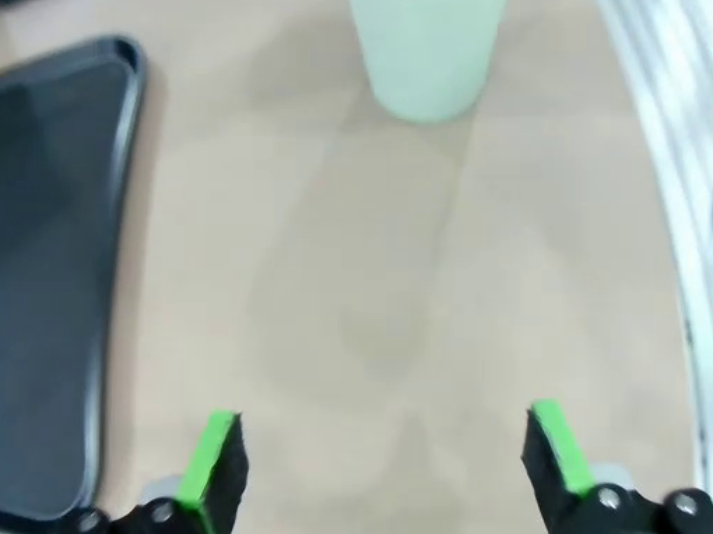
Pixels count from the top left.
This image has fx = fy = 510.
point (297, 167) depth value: 275 millimeters
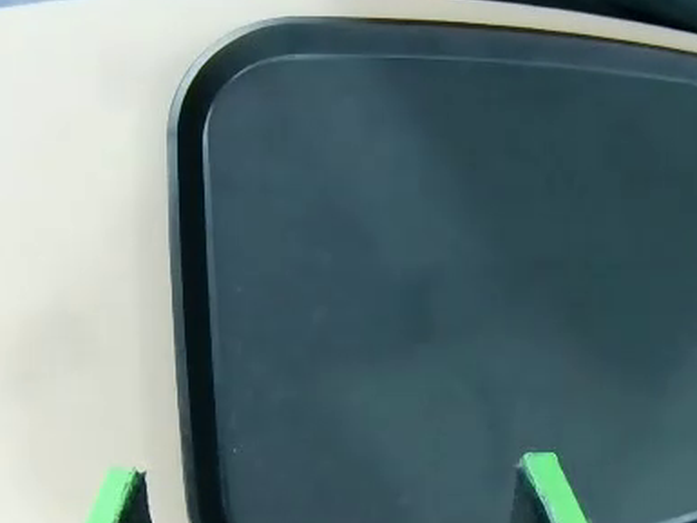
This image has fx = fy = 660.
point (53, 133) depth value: 271 millimeters
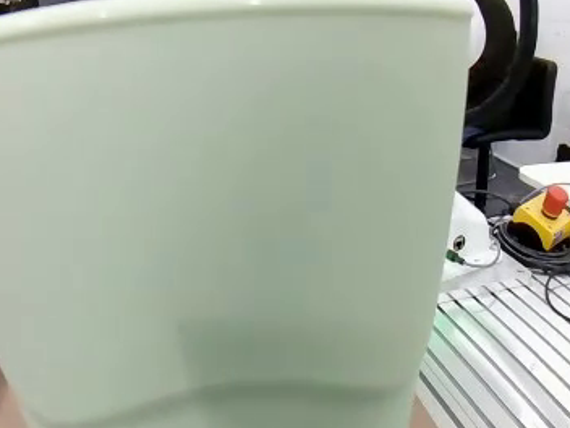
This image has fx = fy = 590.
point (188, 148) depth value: 61 millimeters
